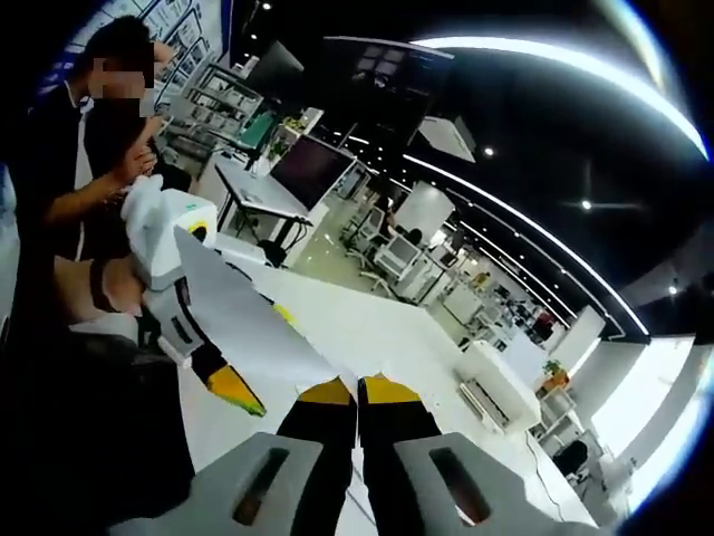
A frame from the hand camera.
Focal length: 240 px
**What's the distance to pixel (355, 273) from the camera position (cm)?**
About 369.1 centimetres from the camera.

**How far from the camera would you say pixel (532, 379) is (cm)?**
Maybe 74.6 centimetres.

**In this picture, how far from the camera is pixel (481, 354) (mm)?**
It's 731 millimetres away.

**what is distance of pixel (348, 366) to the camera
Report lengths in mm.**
494 millimetres.

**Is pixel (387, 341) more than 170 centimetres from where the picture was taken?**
No

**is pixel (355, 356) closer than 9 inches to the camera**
No

